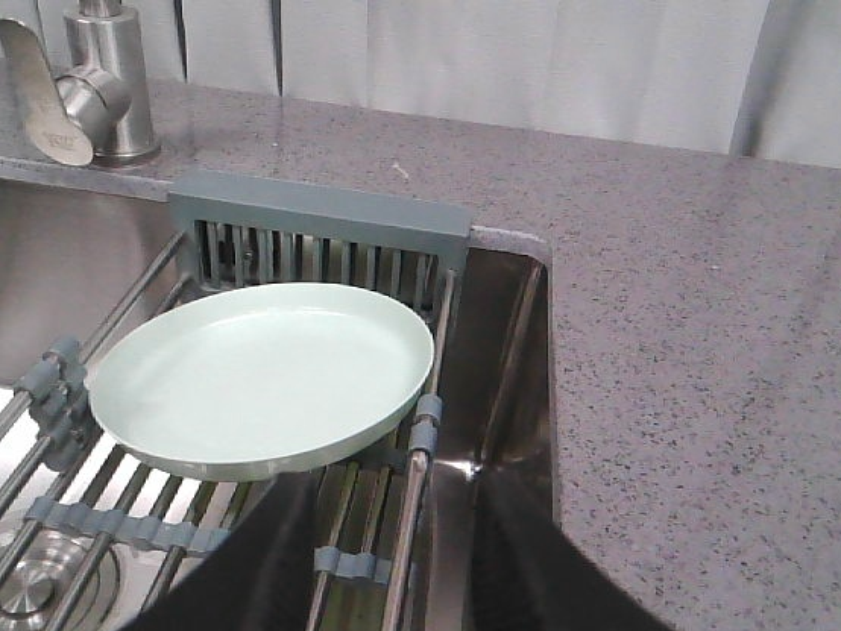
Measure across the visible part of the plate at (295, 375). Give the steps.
Real size ~ 17.7 cm
Opposite edges: (93, 413), (434, 350)
Size in the image = sqrt((434 - 93)**2 + (413 - 350)**2) = 347 px
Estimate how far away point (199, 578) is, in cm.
8.3
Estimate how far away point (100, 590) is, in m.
0.481
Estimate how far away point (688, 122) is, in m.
0.594
